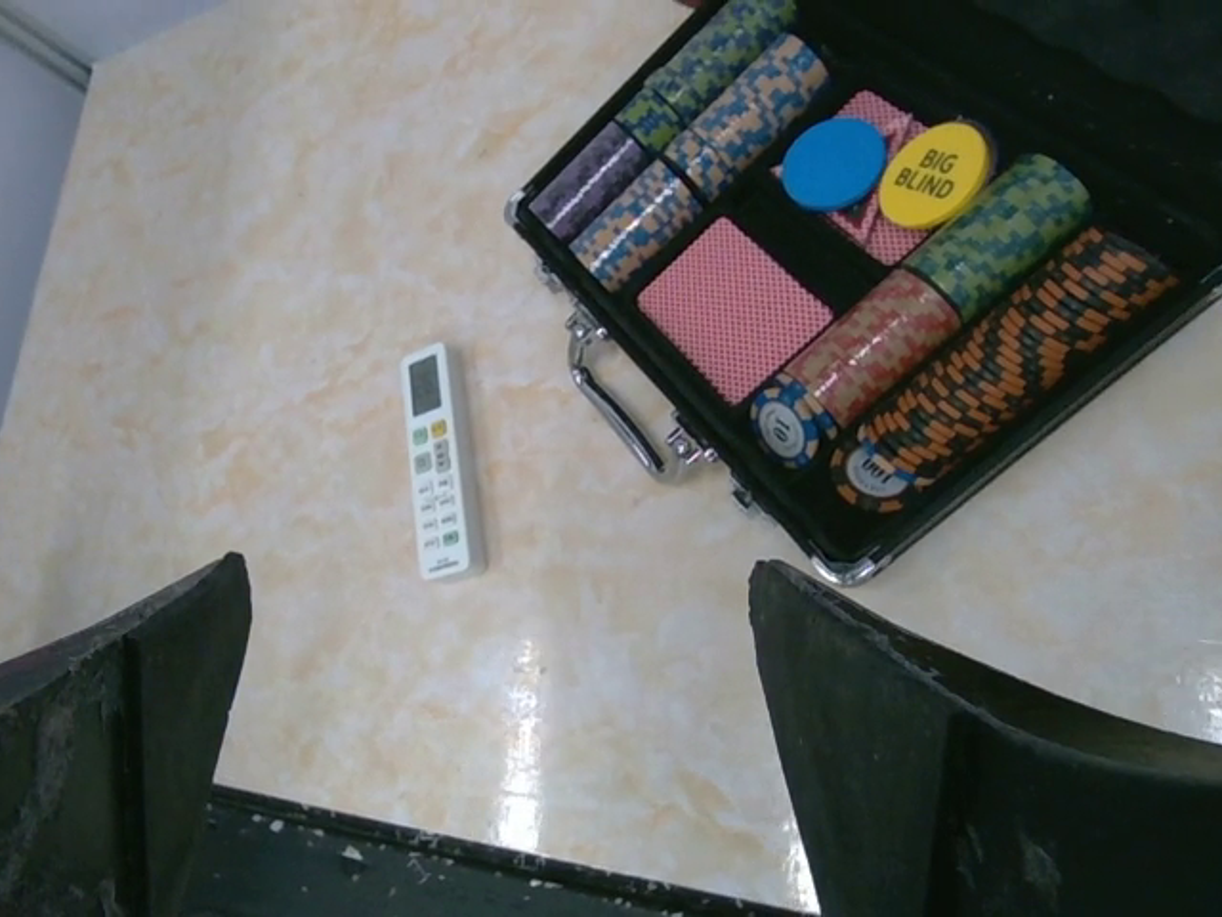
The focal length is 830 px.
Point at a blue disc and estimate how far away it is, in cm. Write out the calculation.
Position in the image: (835, 161)
Opposite edges: (795, 202), (872, 125)
Size in pixels = sqrt((872 - 795)^2 + (202 - 125)^2) = 109 px
Physical size ≈ 5.1 cm
Distance from the camera = focal length * physical size / size in pixels = 830 * 5.1 / 109 = 38.8 cm
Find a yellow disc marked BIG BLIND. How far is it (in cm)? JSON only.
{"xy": [932, 176], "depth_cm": 37.8}
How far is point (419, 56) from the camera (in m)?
0.639
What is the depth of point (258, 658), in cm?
55.9
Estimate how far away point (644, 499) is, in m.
0.447
